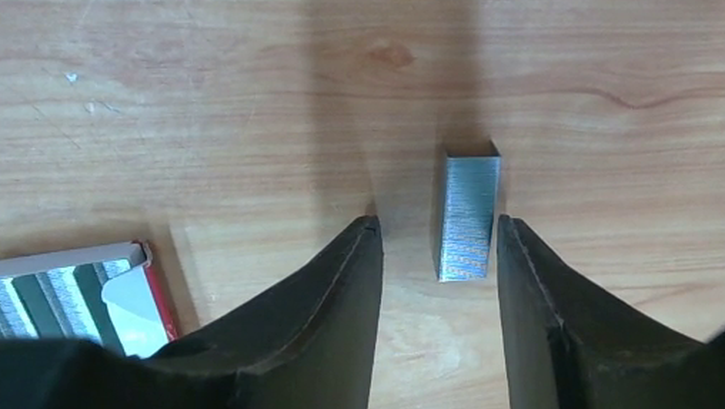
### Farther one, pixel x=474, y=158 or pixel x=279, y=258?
pixel x=279, y=258

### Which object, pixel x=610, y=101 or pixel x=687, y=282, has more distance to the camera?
pixel x=687, y=282

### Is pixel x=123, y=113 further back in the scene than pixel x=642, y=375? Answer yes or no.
yes

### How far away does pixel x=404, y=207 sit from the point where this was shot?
~0.150m

